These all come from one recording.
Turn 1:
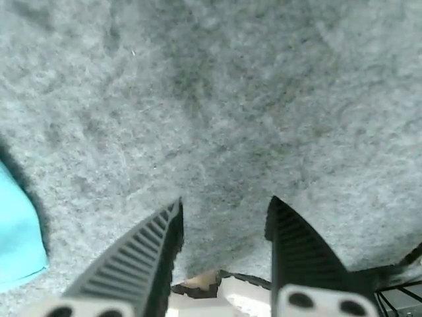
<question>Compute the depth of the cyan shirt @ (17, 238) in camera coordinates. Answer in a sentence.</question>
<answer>Along the camera's viewing axis, the cyan shirt @ (17, 238) is 0.169 m out.</answer>
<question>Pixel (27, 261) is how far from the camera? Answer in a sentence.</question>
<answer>The distance from the camera to pixel (27, 261) comes out to 0.179 m.</answer>
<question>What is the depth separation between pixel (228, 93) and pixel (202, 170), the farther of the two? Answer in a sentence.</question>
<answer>Relative to the camera, pixel (202, 170) is deeper than pixel (228, 93) by 0.029 m.</answer>
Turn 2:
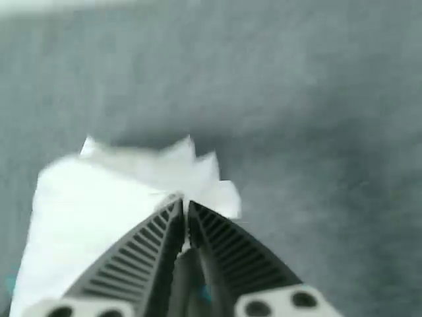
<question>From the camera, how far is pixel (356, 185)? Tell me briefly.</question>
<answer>The camera is separated from pixel (356, 185) by 0.277 m.</answer>
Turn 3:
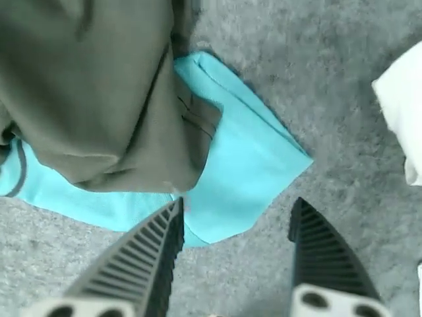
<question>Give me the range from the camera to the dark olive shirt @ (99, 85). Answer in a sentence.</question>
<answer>Along the camera's viewing axis, the dark olive shirt @ (99, 85) is 0.143 m out.</answer>
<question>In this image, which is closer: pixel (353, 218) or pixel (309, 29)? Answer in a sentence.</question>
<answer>Of the two, pixel (353, 218) and pixel (309, 29), the one nearest the camera is pixel (309, 29).</answer>
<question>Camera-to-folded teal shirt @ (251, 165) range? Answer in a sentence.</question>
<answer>Judging by eye, the folded teal shirt @ (251, 165) is 0.205 m from the camera.</answer>
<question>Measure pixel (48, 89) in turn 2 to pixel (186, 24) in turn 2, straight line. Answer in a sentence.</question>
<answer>Between pixel (48, 89) in turn 2 and pixel (186, 24) in turn 2, the distance is 0.182 m.</answer>
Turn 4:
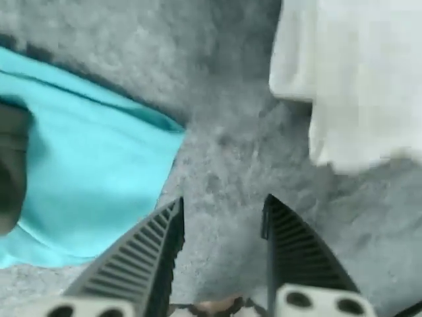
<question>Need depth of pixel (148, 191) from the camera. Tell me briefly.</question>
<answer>The distance from the camera to pixel (148, 191) is 0.160 m.</answer>
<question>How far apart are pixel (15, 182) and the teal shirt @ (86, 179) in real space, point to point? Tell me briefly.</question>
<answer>From pixel (15, 182) to the teal shirt @ (86, 179) it is 0.032 m.</answer>
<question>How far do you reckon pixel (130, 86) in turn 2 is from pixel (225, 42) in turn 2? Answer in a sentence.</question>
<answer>The vector from pixel (130, 86) in turn 2 to pixel (225, 42) in turn 2 has a length of 0.117 m.</answer>
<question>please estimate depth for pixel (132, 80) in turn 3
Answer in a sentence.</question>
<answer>The camera sees pixel (132, 80) in turn 3 at a depth of 0.148 m.</answer>
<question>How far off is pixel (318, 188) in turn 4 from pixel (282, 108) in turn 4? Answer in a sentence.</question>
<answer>A straight line from pixel (282, 108) in turn 4 to pixel (318, 188) in turn 4 would be 0.061 m long.</answer>
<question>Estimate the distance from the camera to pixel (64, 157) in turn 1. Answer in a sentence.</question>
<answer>Looking through the camera, pixel (64, 157) in turn 1 is about 0.149 m away.</answer>
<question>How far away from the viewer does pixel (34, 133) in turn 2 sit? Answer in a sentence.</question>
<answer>The camera is separated from pixel (34, 133) in turn 2 by 0.351 m.</answer>
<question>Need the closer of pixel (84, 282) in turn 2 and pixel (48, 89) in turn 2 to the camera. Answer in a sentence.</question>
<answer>Of pixel (84, 282) in turn 2 and pixel (48, 89) in turn 2, the camera is closer to pixel (84, 282) in turn 2.</answer>
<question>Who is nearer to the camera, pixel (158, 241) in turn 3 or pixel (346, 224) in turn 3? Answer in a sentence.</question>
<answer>Measured from the camera, the closer of pixel (158, 241) in turn 3 and pixel (346, 224) in turn 3 is pixel (158, 241) in turn 3.</answer>
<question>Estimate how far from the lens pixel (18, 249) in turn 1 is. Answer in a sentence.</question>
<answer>The z-distance from the camera to pixel (18, 249) in turn 1 is 0.173 m.</answer>
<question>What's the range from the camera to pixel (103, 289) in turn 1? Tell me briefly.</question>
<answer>The scene depth at pixel (103, 289) in turn 1 is 0.079 m.</answer>
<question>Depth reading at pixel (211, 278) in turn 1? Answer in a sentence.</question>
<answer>The camera is separated from pixel (211, 278) in turn 1 by 0.247 m.</answer>
